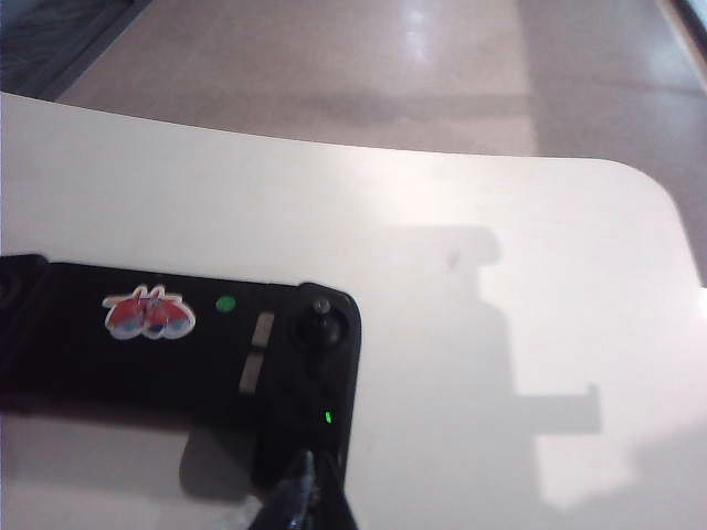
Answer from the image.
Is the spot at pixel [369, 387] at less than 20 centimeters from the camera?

no

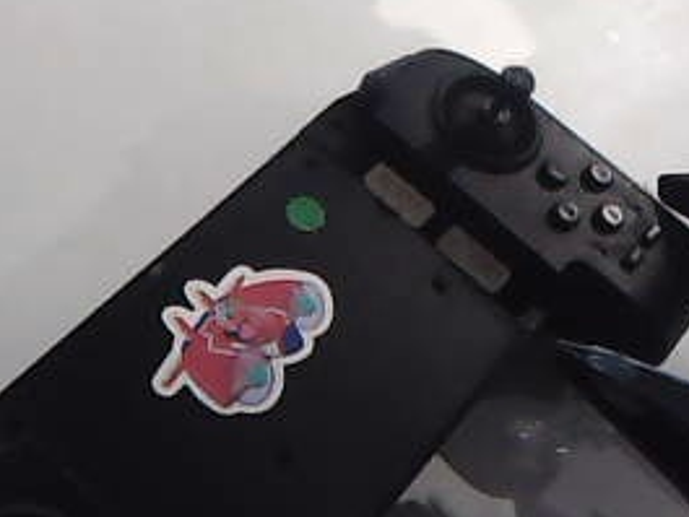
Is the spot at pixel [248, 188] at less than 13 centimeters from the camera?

no

